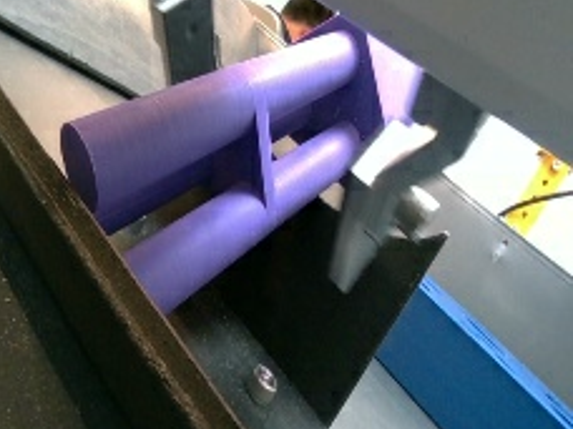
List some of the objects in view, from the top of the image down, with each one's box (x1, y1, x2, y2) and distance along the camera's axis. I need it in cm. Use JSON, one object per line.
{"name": "purple plastic double cylinder", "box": [63, 33, 364, 314], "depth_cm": 8.7}
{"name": "yellow part", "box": [505, 151, 570, 236], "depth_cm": 52.6}
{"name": "metal bolt", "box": [493, 241, 508, 263], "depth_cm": 49.7}
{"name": "metal bolt", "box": [246, 364, 276, 406], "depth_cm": 12.8}

